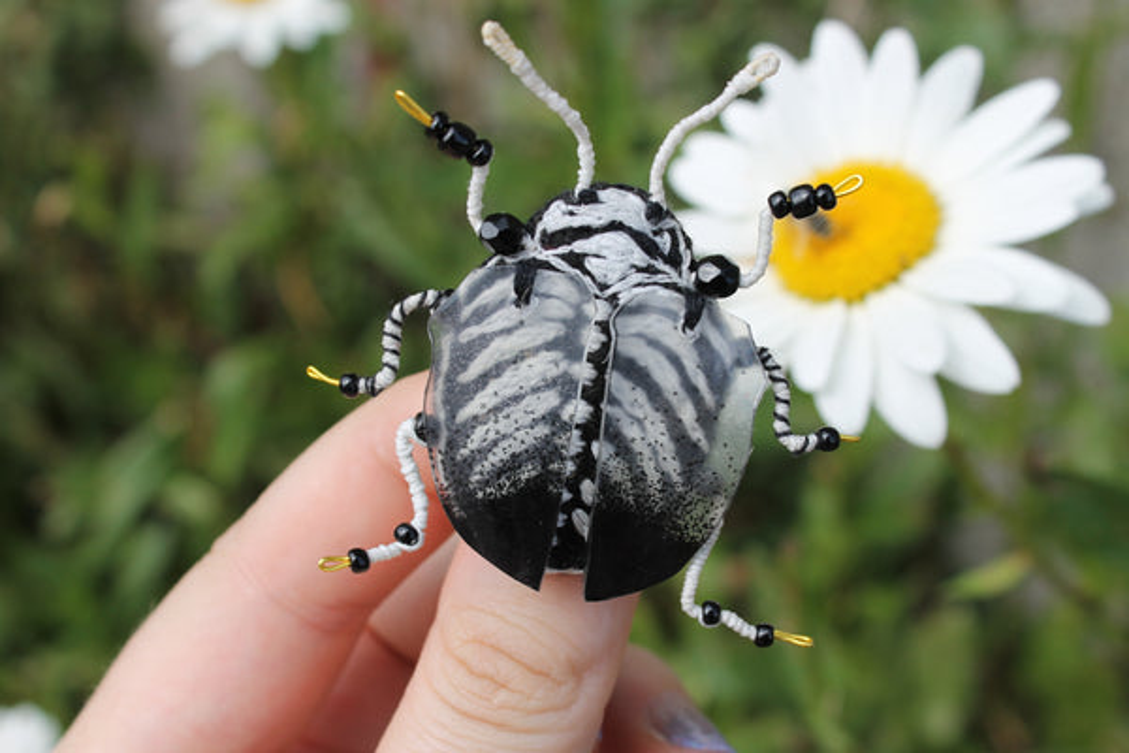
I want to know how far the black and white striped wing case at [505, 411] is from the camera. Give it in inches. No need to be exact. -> 5 inches
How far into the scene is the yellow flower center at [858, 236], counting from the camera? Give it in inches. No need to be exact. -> 8 inches
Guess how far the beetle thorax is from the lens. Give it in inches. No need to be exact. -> 6 inches
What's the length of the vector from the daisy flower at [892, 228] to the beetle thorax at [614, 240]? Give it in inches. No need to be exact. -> 3 inches
